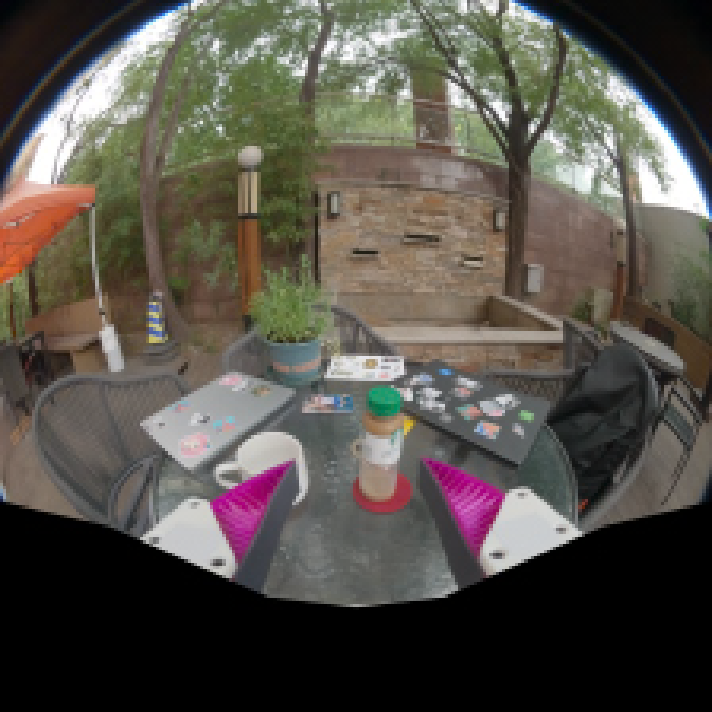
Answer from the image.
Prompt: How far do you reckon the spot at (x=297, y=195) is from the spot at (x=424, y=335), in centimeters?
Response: 187.0cm.

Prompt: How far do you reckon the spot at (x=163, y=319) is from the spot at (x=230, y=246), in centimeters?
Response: 110.6cm.

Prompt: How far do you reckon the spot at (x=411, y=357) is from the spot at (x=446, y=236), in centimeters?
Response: 217.2cm.

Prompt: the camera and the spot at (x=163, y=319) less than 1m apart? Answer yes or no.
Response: No.

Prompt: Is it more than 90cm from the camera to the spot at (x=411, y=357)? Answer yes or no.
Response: Yes.

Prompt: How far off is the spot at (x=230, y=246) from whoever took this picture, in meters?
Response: 2.337m.

